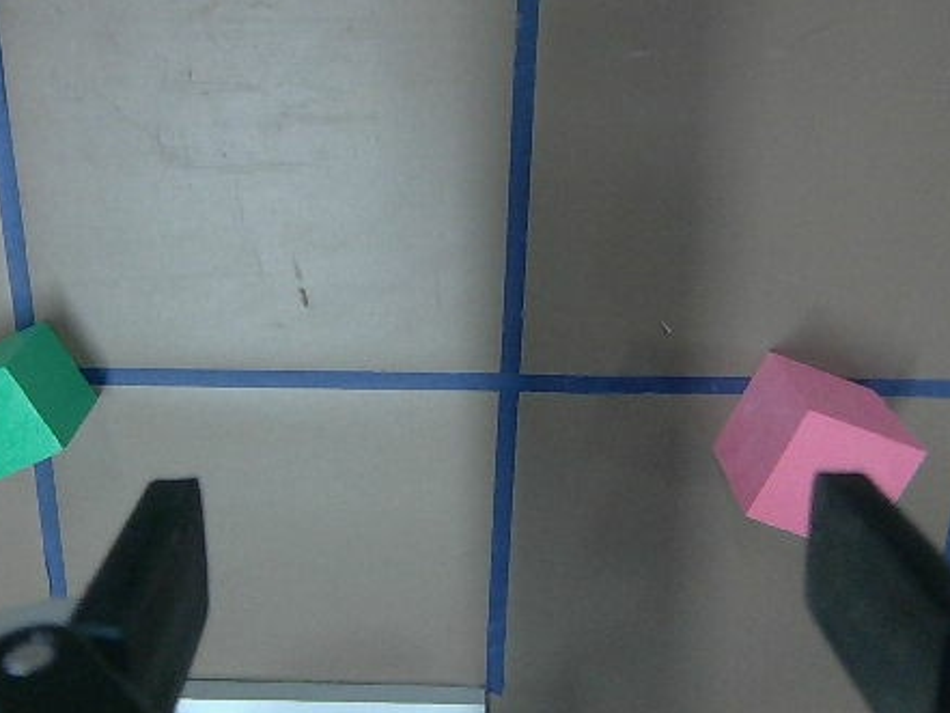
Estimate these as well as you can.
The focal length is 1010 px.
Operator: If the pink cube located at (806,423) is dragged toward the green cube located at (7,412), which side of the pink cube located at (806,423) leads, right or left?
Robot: Left
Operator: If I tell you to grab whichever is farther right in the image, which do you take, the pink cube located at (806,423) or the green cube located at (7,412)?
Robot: The pink cube
